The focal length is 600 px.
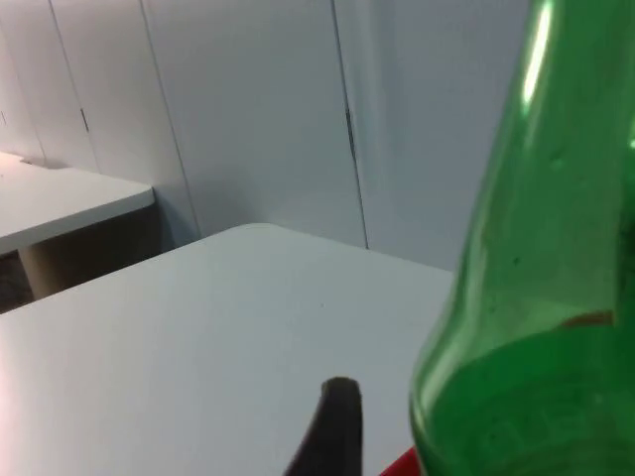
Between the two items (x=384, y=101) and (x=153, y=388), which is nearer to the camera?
(x=153, y=388)

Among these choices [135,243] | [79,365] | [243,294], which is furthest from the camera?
[135,243]

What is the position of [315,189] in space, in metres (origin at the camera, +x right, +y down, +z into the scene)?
(-0.001, -0.071, 0.649)

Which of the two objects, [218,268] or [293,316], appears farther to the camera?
[218,268]

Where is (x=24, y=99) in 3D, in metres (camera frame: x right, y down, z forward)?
(-0.688, -0.368, 1.439)

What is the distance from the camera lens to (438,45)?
0.455 meters

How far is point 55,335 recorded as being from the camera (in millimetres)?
547

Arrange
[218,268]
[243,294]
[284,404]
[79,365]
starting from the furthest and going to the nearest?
1. [218,268]
2. [243,294]
3. [79,365]
4. [284,404]

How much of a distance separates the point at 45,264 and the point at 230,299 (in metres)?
0.787

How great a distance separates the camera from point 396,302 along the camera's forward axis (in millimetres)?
501

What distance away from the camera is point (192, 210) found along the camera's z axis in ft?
3.037

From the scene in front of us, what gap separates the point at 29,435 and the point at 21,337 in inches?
7.04

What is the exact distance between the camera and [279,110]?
0.655 metres

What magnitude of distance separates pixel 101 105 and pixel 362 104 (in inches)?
27.54

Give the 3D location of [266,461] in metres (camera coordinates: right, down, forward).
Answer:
(-0.028, 0.115, 0.338)

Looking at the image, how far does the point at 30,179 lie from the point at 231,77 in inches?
32.94

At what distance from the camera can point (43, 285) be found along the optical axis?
1.225 metres

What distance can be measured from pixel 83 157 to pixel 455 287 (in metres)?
1.004

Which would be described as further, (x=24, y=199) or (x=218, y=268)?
(x=24, y=199)

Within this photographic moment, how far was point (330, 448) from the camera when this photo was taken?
84mm

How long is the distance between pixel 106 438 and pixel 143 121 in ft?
2.254

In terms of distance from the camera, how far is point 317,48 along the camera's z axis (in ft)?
1.874

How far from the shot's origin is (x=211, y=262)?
26.28 inches
